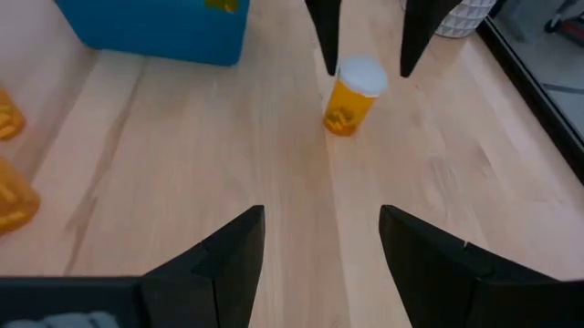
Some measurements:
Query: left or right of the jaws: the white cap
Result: Right, that's it.
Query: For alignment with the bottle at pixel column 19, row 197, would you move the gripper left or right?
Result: Left, that's it.
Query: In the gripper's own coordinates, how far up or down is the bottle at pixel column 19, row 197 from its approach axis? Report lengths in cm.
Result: Shift 3.1 cm down.
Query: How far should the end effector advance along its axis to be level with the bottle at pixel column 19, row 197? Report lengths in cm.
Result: Something like 7.6 cm.
